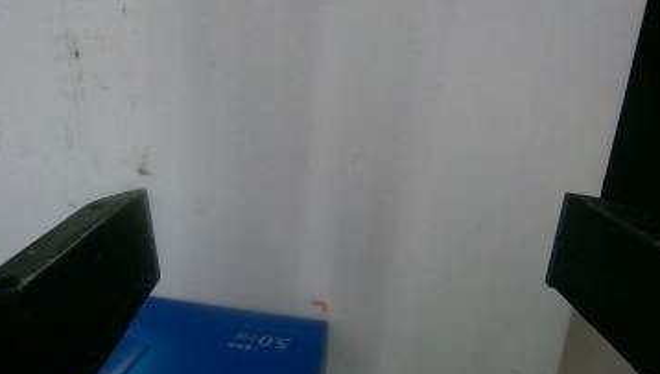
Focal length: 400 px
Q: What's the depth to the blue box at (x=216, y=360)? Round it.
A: 21 centimeters
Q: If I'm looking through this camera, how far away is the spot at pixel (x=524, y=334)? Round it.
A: 24 centimeters
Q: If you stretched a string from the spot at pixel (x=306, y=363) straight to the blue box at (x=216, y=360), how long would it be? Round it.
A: 5 centimeters
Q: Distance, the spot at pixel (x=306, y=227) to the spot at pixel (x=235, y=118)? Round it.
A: 8 centimeters
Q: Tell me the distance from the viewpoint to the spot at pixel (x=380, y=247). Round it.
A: 23 centimeters
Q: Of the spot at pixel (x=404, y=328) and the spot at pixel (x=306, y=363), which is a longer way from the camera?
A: the spot at pixel (x=404, y=328)
